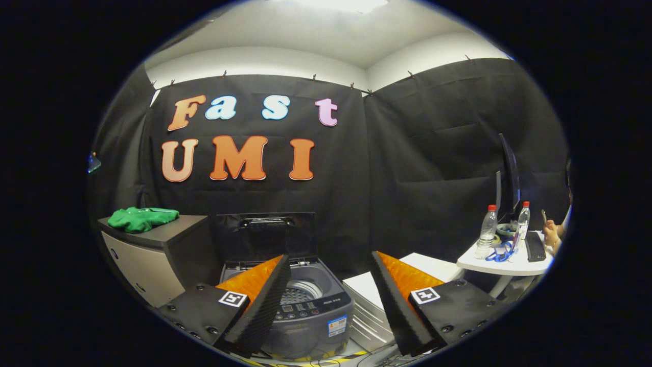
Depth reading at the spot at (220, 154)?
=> ~36.8 in
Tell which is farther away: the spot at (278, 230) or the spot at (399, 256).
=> the spot at (399, 256)
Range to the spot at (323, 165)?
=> ~47.3 in
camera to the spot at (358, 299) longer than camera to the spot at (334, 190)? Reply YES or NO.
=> NO
